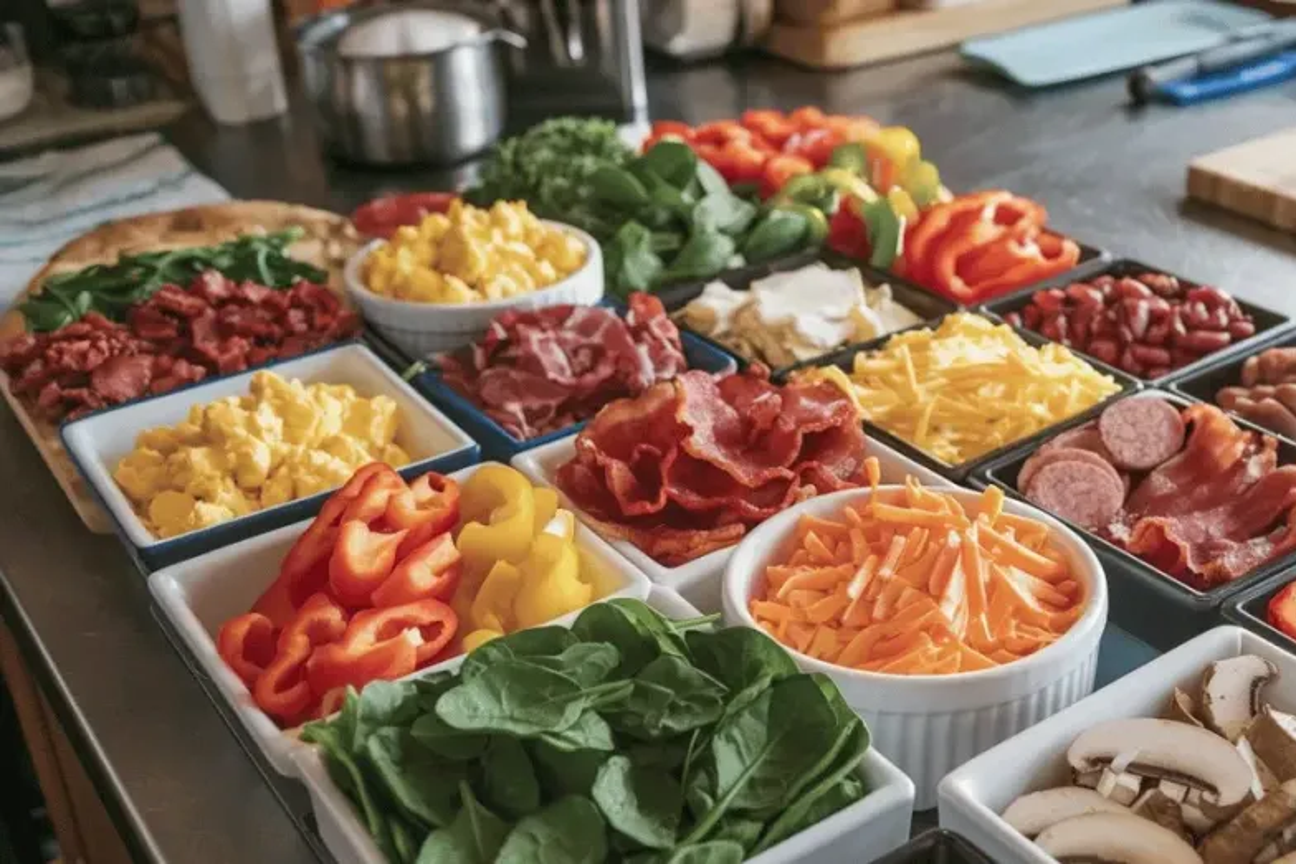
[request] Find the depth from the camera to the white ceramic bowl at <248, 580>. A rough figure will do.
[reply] The white ceramic bowl at <248, 580> sits about 35 inches away.
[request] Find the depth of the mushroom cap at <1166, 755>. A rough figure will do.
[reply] The mushroom cap at <1166, 755> sits about 30 inches away.
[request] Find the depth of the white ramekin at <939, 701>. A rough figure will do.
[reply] The white ramekin at <939, 701> sits about 31 inches away.
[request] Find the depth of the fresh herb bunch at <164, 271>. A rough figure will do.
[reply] The fresh herb bunch at <164, 271> sits about 45 inches away.
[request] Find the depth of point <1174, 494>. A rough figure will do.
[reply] Point <1174, 494> sits about 37 inches away.
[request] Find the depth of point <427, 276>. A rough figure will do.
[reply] Point <427, 276> sits about 43 inches away.
